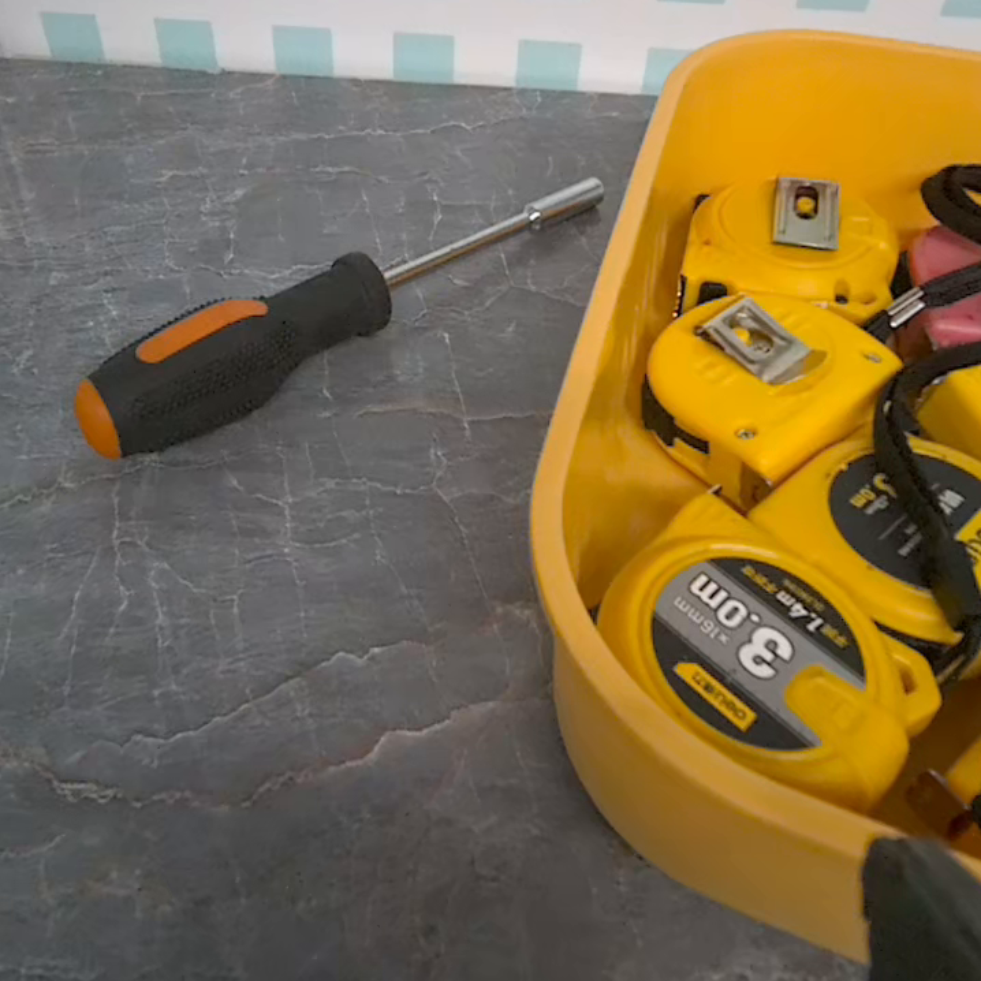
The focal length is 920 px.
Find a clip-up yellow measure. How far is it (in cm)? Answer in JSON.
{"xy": [769, 376], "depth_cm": 23.7}
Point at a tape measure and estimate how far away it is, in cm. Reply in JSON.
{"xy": [760, 655], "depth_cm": 17.6}
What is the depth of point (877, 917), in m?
0.092
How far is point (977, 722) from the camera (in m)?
0.194
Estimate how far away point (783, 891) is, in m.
0.153
